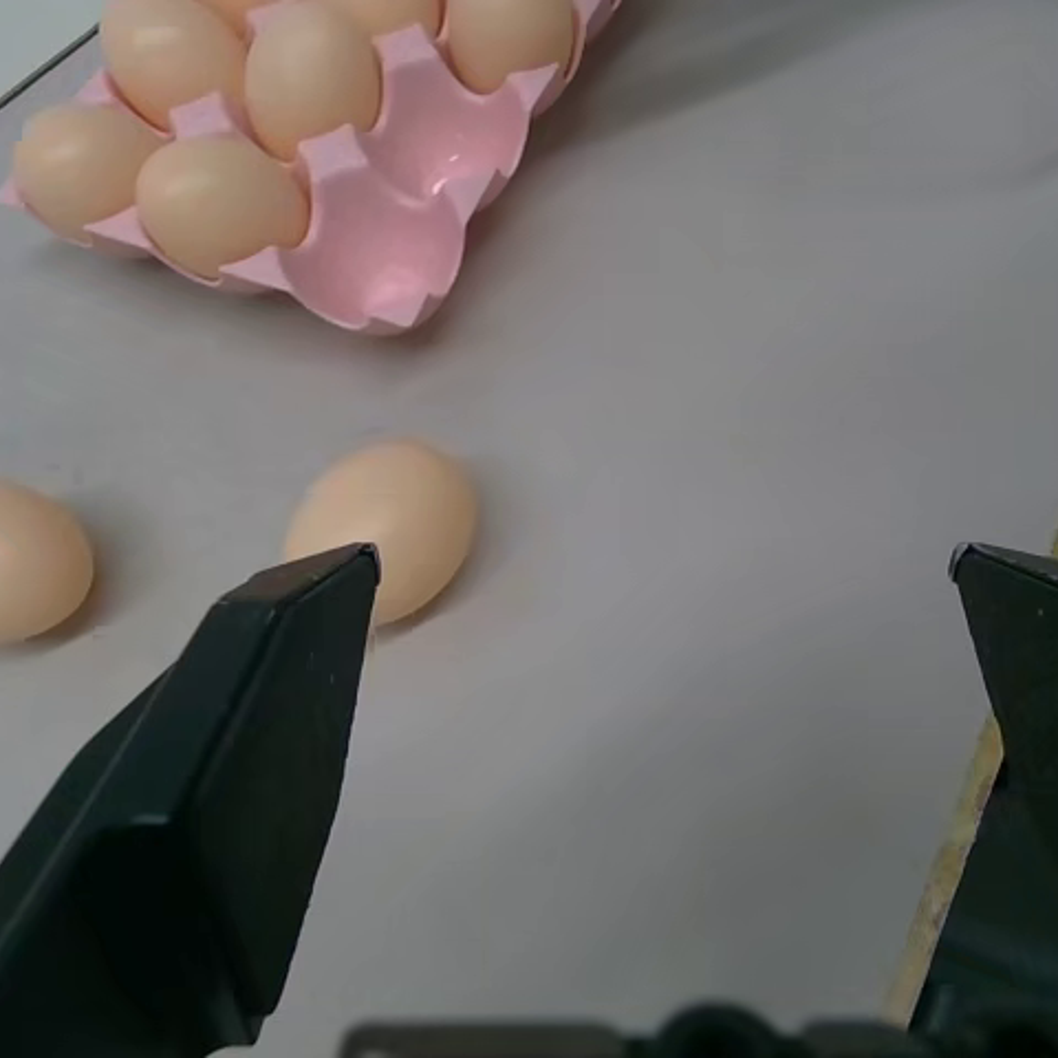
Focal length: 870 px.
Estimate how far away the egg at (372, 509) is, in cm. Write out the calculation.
Physical span ≈ 3.7 cm
Endpoints: (324, 474), (457, 572)
Span in pixels = √((457 − 324)² + (572 − 474)²) = 165 px
Distance from the camera = focal length × physical span / span in pixels = 870 × 3.7 / 165 = 19.5 cm
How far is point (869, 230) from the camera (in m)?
0.26
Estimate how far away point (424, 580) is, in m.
0.20
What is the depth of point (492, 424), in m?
0.23
